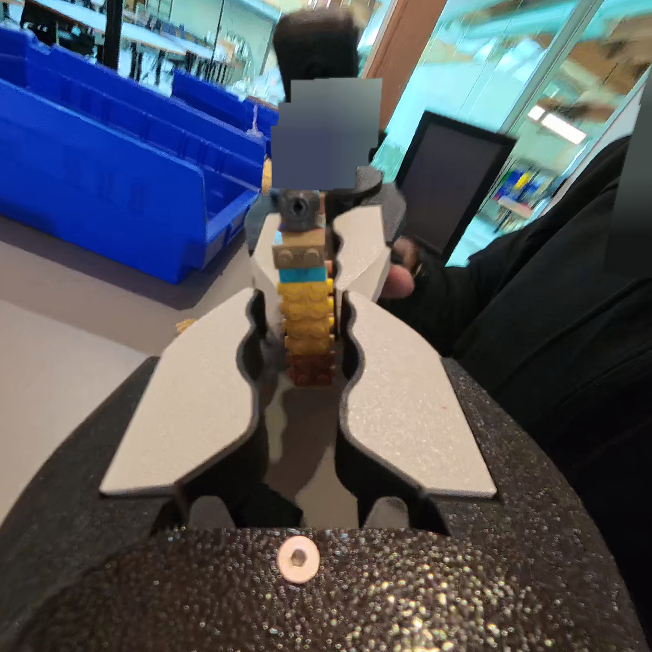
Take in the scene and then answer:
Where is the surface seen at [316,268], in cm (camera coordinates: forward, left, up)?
(11.2, 0.4, 1.9)

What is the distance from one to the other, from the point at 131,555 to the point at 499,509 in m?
0.059

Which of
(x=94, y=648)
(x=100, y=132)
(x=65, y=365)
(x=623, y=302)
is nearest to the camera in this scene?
(x=94, y=648)

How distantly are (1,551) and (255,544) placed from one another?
0.039m

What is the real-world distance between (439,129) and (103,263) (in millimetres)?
869

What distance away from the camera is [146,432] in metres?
0.069

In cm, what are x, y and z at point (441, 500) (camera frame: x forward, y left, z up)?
(6.3, -2.0, -3.1)

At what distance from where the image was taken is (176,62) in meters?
4.819

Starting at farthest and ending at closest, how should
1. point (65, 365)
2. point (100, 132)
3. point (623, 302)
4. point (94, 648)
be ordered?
point (623, 302) > point (100, 132) > point (65, 365) > point (94, 648)

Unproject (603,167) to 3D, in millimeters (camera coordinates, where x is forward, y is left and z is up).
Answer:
(310, -232, 135)

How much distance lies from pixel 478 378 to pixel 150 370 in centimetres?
27.8

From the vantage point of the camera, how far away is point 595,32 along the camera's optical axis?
3451mm

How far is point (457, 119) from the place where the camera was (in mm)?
840

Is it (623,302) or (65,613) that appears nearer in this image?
(65,613)

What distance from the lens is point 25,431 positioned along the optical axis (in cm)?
14.9

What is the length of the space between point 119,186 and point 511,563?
281 millimetres

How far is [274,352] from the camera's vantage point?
0.893 ft

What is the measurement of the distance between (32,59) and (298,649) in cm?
55.6

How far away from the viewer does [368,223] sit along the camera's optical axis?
0.189 meters

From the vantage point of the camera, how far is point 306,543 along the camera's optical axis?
0.167 ft

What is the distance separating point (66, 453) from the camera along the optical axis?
64 mm

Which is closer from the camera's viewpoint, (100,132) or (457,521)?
(457,521)
